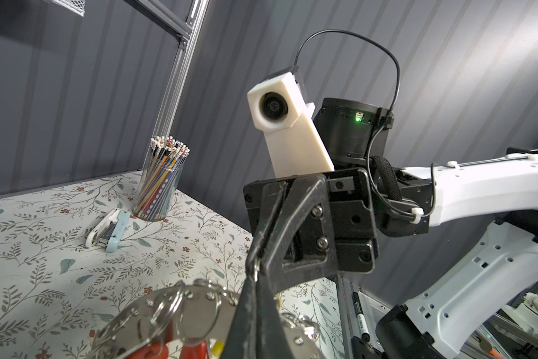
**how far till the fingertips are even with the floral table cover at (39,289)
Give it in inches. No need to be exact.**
Around 6 inches to go.

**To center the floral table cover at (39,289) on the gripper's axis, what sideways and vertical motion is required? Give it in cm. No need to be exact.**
Shift 30 centimeters left and 19 centimeters down.

